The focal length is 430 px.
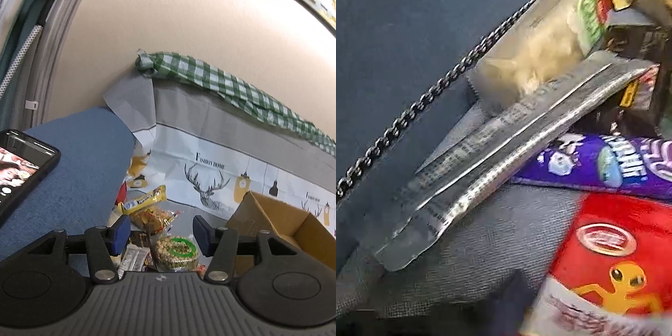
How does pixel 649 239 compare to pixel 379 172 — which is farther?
pixel 379 172

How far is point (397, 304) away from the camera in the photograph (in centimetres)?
17.1

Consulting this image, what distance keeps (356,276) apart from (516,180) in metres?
0.084

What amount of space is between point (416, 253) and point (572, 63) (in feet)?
0.470

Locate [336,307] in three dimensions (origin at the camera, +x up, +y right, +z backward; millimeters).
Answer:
(-55, -72, -166)

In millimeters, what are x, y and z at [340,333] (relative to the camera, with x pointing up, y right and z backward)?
(-34, -37, -85)

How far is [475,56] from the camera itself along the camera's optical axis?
228mm

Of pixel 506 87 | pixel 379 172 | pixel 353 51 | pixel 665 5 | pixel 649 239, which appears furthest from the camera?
pixel 665 5

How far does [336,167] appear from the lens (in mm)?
170

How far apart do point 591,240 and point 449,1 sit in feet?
0.424

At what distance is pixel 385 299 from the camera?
0.173 m

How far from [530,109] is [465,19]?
58 millimetres

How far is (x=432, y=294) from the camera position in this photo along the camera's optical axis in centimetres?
17.2

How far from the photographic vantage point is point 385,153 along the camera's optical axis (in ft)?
0.640

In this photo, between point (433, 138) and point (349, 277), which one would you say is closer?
point (349, 277)

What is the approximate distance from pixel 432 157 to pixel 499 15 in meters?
0.086

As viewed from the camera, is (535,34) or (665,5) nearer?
(535,34)

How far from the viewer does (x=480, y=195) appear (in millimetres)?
178

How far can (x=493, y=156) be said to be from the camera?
0.185 meters

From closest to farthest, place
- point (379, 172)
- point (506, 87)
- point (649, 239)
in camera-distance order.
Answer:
point (649, 239)
point (379, 172)
point (506, 87)

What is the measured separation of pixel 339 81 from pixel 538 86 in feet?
0.337

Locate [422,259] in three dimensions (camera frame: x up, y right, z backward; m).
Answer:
(-0.038, -0.036, -0.184)

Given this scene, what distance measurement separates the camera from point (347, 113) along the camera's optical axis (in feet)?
0.553
